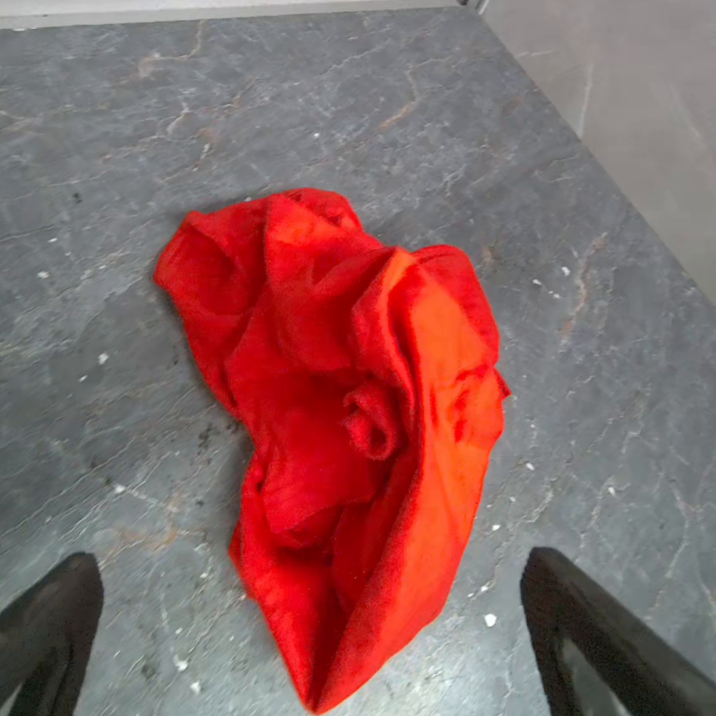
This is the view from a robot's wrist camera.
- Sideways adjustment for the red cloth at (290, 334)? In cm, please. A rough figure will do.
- It comes to 1 cm to the left.
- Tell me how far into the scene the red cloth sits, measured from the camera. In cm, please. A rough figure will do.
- The red cloth sits about 24 cm away.
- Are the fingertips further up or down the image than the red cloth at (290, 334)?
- In the image, the fingertips appear further down.
